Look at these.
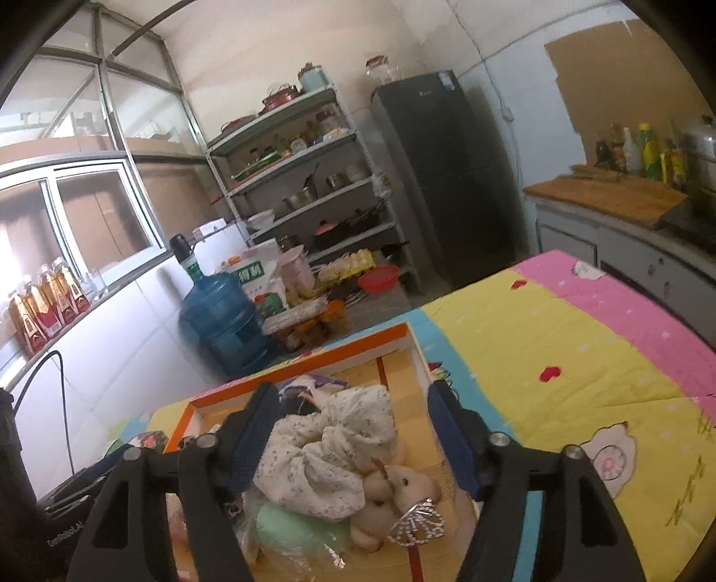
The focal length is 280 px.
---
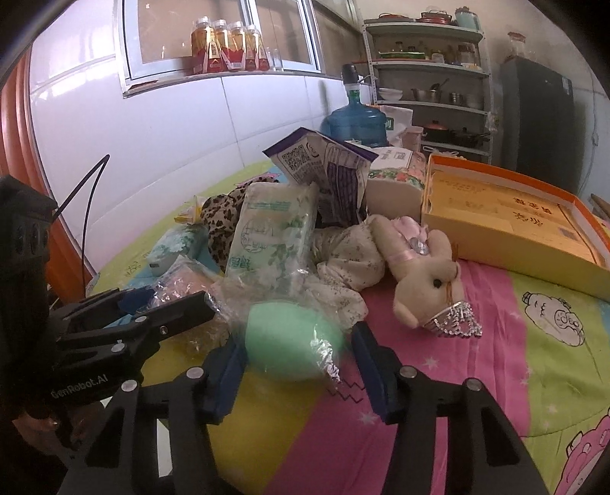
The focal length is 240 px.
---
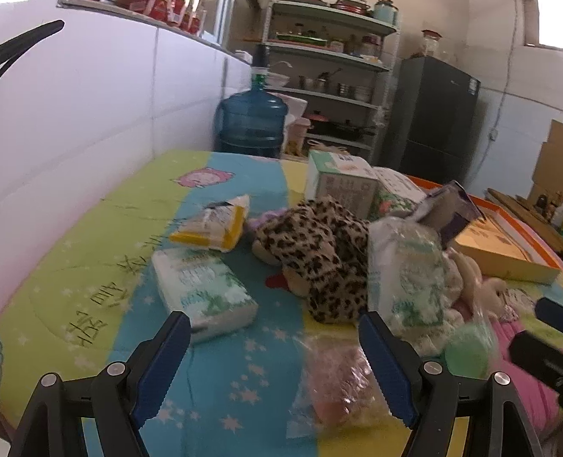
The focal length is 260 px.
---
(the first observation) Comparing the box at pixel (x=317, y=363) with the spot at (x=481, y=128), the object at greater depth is the spot at (x=481, y=128).
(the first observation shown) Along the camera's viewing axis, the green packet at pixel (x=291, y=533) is 11.2 centimetres out.
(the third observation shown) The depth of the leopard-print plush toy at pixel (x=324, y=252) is 16.8 centimetres.
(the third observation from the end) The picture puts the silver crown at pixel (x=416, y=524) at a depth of 10.4 centimetres.
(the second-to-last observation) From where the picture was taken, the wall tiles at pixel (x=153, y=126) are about 32.5 centimetres away.
